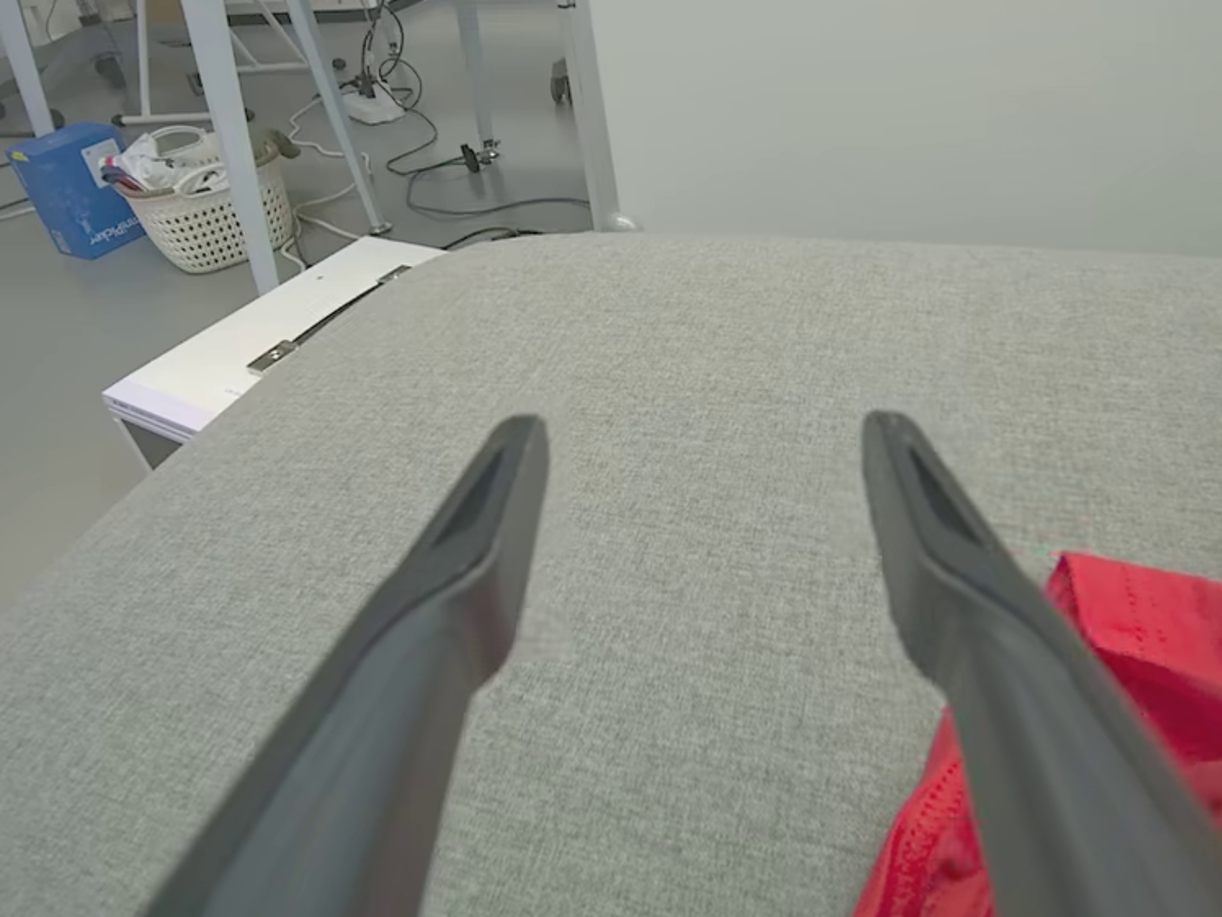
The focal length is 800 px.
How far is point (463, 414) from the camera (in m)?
0.307
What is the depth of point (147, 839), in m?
0.187
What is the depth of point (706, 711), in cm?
19.4
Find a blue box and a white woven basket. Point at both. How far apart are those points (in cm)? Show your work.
Blue box: at (89, 218), depth: about 131.2 cm
White woven basket: at (190, 221), depth: about 120.7 cm
Offset across the image: about 24.1 cm
Depth offset = 131.2 - 120.7 = 10.5 cm
Total distance = sqrt(offset across the image^2 + depth offset^2) = sqrt(24.1^2 + 10.5^2) = 26.3 cm
